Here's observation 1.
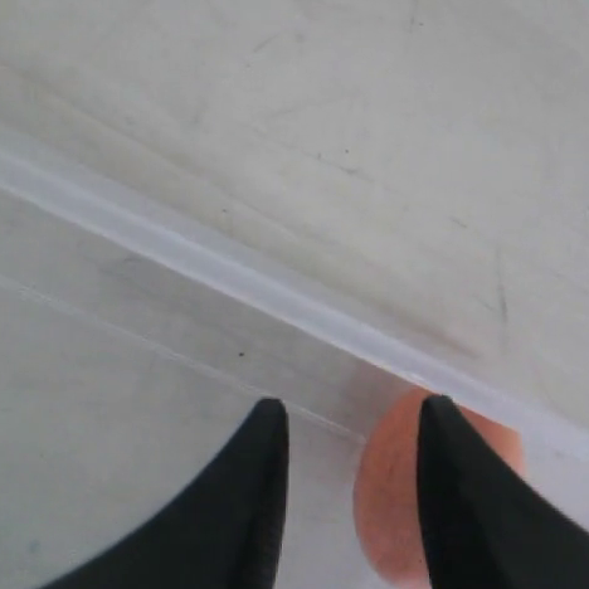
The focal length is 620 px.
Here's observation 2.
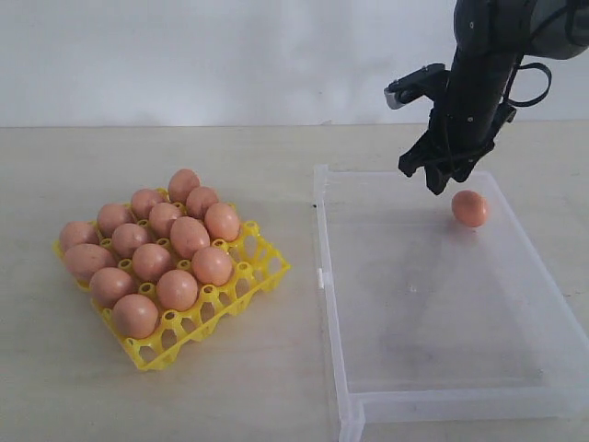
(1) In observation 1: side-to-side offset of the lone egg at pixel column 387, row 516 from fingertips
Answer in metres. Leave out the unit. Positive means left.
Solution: -0.008
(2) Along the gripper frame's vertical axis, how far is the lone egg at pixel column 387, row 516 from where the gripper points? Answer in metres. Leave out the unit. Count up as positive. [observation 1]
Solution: -0.042
